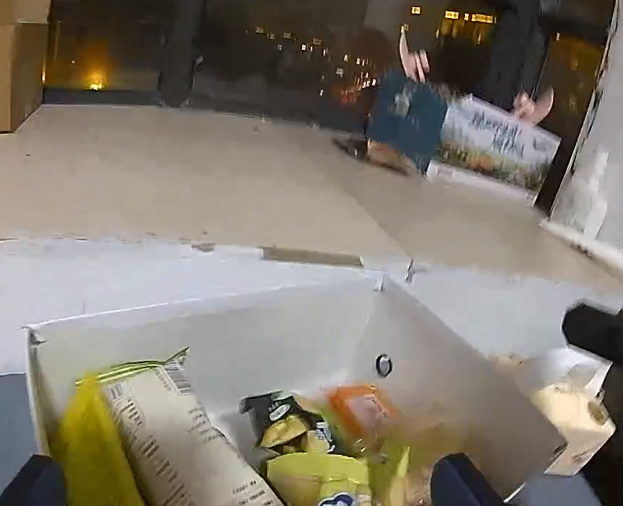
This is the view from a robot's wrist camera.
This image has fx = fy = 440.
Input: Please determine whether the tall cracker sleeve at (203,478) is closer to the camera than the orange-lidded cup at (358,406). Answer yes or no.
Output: yes
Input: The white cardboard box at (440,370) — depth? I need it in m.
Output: 0.333 meters
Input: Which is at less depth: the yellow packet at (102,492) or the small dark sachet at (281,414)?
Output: the yellow packet
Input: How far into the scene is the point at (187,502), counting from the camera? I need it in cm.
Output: 17.6 centimeters
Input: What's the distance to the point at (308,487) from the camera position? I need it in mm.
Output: 224 millimeters
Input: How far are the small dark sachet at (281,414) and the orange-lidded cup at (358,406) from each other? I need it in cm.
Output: 8.8 centimeters
